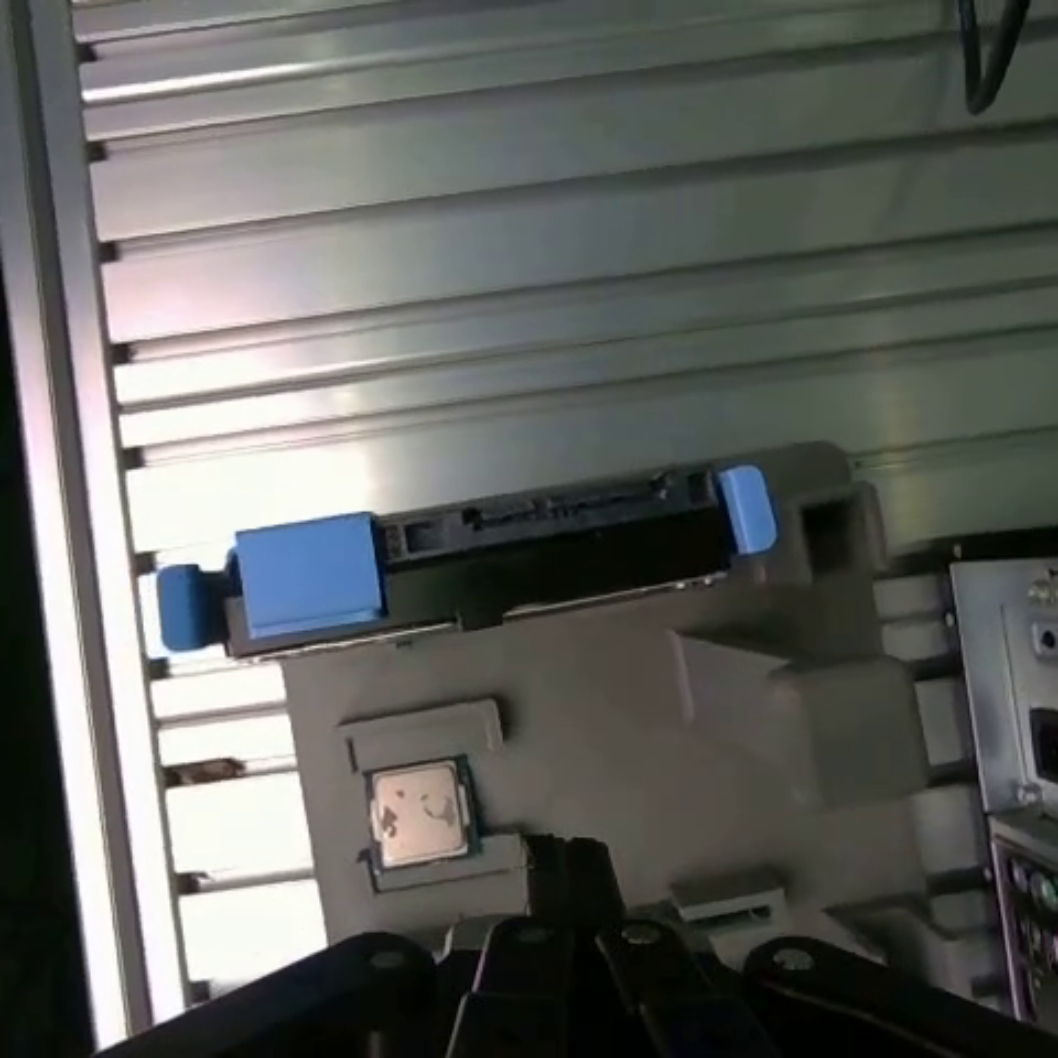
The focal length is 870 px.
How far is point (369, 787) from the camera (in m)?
0.310
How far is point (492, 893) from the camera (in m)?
0.312
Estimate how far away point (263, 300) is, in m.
0.328
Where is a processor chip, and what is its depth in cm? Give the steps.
Position in the image: (422, 821)
Edges: (370, 822), (468, 806)
Apparent span = sqrt((468 - 370)**2 + (822 - 806)**2) = 99 px
True span ~ 3.5 cm
Distance = focal length * true span / apparent span = 870 * 3.5 / 99 = 30.8 cm
